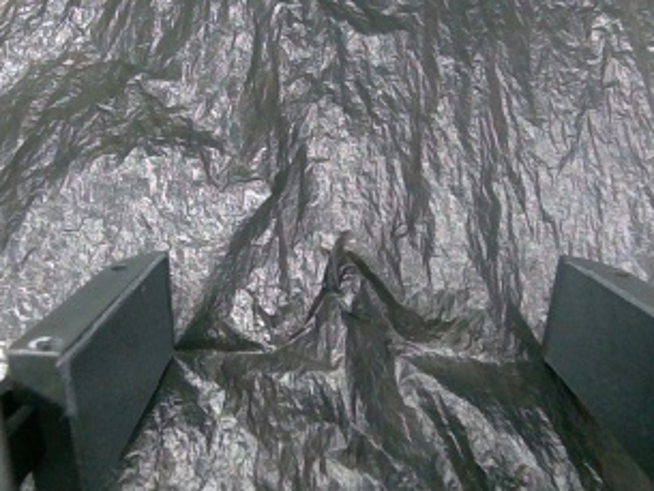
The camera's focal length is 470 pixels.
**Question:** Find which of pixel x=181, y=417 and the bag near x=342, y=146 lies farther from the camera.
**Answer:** I think the bag near x=342, y=146.

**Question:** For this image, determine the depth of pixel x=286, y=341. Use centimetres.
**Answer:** Around 11.4cm.

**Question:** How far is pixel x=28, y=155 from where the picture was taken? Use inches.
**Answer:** Roughly 5.4in from the viewpoint.

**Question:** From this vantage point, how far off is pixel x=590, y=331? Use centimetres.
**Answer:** It's 8.1cm away.

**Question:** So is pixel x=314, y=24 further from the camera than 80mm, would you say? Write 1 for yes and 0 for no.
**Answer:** 1

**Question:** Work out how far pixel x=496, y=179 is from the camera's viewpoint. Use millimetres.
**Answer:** About 136mm.

